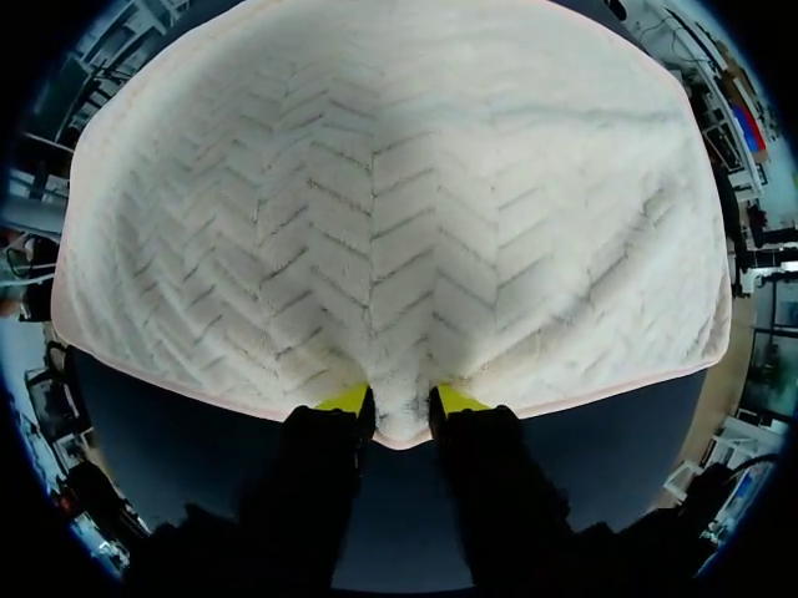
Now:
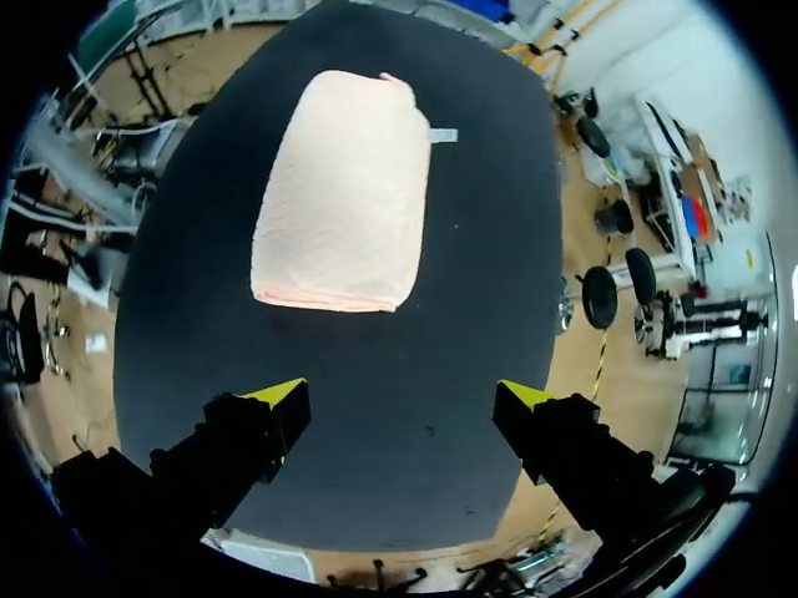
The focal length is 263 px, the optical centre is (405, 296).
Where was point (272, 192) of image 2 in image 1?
[151, 114]
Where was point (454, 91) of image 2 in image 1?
out of view
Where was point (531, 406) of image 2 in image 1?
on the gripper
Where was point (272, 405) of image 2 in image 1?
on the gripper
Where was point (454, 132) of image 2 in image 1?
out of view
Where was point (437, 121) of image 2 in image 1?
out of view
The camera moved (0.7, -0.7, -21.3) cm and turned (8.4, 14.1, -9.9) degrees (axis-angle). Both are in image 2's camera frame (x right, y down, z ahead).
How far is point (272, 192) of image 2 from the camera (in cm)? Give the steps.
In image 1: (151, 114)
Lens distortion: too large to triangulate
Depth ≈ 26.2 cm
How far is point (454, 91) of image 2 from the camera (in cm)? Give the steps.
In image 1: out of view, so can't triangulate
Depth ≈ 38.4 cm
